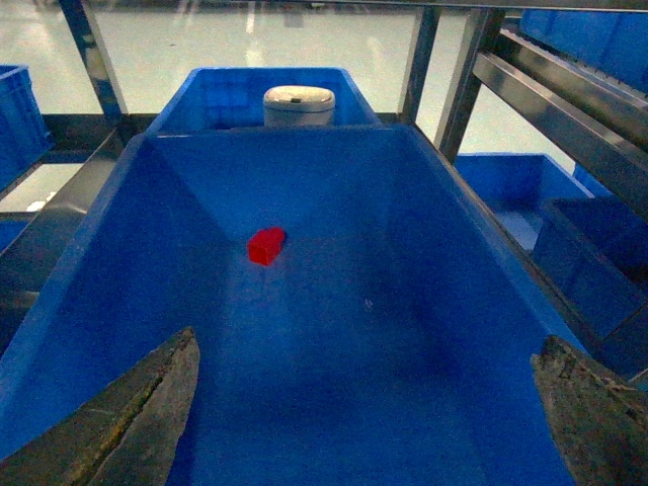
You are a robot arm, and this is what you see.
- excess range of point (277, 314) relative to point (587, 397) (inches): 16
- extra camera distance the small red block located at (265, 246) compared to point (115, 427) (inches): 19
- 3D dist the small red block located at (265, 246) to point (613, 38) (inches): 27
- point (80, 269) depth from viewpoint (inches): 12
- deeper of point (577, 188) and point (584, 42): point (577, 188)
- camera-to-point (613, 38) distance (inches): 27
